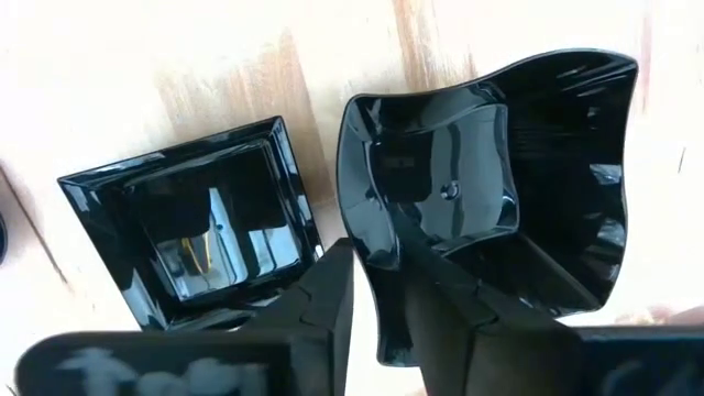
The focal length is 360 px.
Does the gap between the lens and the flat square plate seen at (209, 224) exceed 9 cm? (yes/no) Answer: Yes.
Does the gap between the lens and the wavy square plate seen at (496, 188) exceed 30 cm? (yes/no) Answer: No.
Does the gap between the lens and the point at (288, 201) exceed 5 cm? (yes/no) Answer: Yes.
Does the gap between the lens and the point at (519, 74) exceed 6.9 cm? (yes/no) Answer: Yes.
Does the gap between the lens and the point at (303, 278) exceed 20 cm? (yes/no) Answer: No.
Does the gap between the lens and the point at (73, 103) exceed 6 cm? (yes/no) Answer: Yes.
